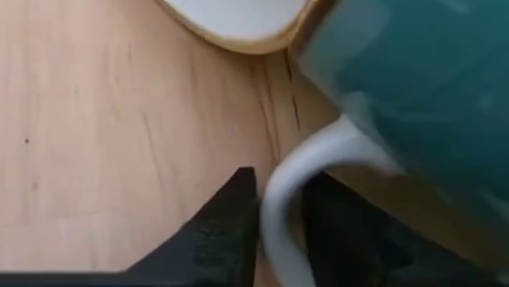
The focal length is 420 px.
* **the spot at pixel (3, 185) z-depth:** 102 mm
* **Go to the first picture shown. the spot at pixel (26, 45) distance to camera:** 112 mm
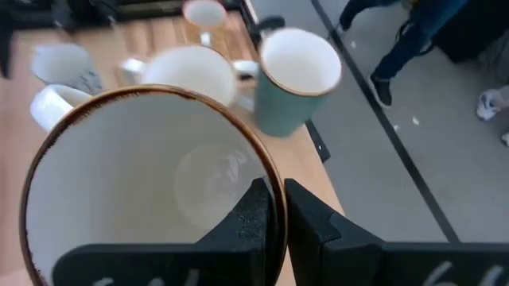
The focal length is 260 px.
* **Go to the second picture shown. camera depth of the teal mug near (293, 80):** 285 mm
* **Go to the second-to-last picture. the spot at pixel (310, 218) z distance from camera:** 94 mm
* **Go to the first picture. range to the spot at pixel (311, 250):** 95 mm
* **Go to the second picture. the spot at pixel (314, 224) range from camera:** 68 mm
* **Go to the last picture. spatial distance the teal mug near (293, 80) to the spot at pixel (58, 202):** 238 mm
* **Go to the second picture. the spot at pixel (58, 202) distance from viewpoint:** 109 mm
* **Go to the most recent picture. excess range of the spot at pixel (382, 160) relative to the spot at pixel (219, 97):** 1224 mm
